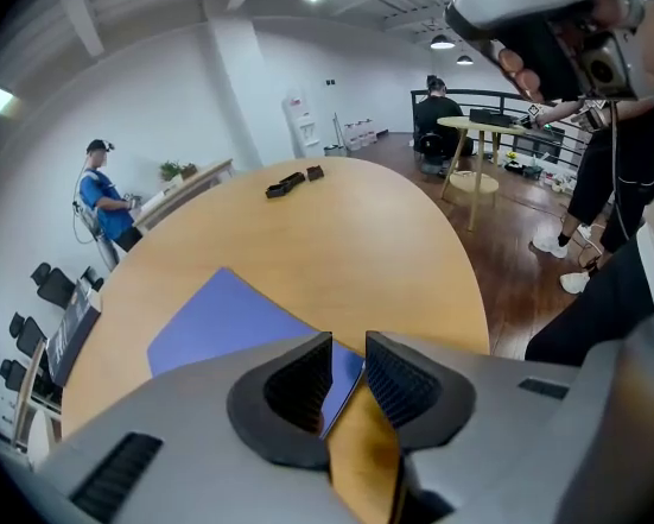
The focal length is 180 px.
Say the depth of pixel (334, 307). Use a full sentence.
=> From where the picture was taken, pixel (334, 307) is about 5.9 in away.
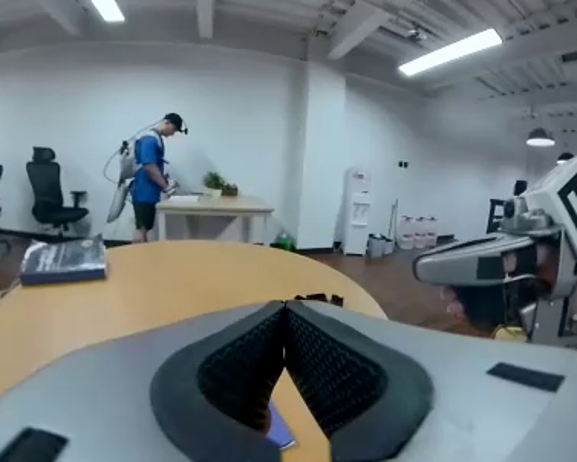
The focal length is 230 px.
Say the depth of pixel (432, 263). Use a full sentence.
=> From where the picture was taken, pixel (432, 263) is about 7.5 in away.
